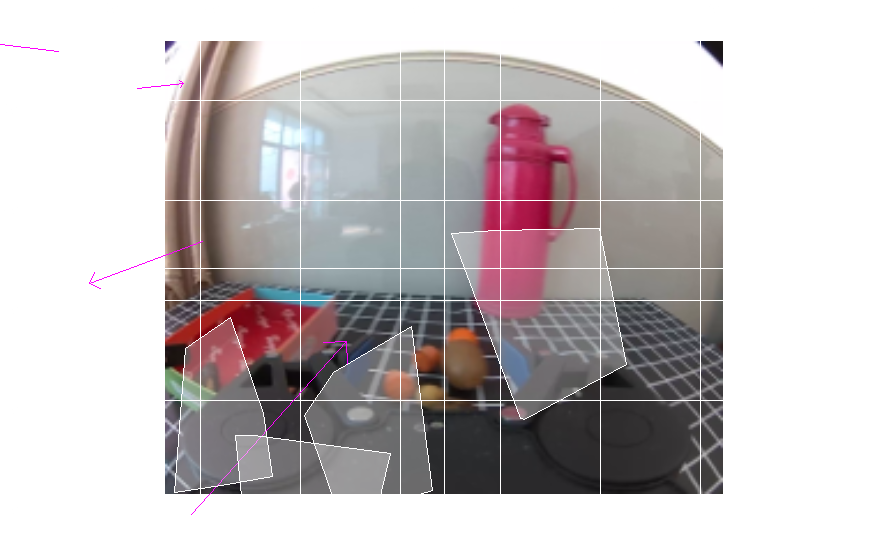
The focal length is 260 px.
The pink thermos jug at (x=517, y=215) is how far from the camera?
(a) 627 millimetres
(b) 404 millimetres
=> b
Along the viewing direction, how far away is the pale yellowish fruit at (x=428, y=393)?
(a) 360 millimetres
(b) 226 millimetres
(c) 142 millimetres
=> b
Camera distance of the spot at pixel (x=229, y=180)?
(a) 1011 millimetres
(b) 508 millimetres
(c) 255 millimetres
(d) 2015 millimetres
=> b
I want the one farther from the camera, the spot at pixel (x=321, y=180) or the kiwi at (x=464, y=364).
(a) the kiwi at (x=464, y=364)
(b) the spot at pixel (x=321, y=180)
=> b
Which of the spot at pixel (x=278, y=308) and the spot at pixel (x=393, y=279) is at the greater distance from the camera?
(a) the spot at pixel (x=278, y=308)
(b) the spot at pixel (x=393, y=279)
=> b
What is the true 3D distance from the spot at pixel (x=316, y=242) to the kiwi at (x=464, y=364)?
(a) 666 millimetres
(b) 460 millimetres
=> b
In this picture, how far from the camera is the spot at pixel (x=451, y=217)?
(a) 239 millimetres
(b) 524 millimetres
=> b
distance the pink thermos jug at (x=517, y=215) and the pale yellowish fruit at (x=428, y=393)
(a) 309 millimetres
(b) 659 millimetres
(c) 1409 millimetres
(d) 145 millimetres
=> a
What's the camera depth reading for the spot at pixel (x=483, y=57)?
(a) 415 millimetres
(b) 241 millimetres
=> a
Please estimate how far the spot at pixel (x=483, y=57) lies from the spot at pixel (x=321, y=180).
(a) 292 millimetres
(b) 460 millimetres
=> b
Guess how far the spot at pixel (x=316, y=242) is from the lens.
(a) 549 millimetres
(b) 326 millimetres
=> a
